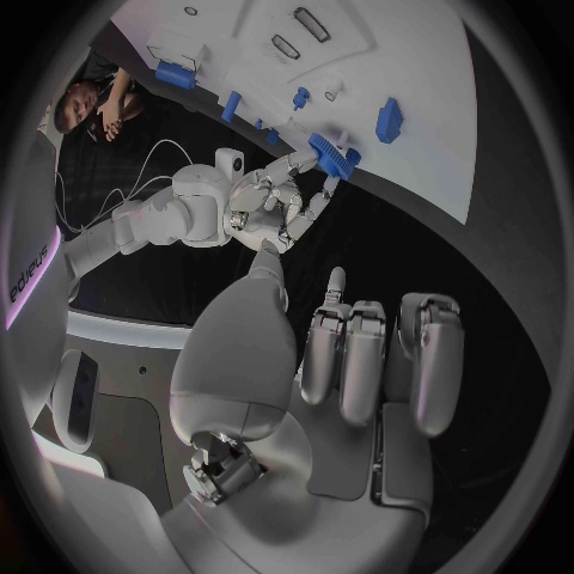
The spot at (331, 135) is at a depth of 7.5 inches.
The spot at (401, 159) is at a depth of 5.0 inches.
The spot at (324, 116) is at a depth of 6.1 inches.
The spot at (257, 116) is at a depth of 8.7 inches.
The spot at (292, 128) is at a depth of 9.5 inches.
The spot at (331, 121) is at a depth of 6.1 inches.
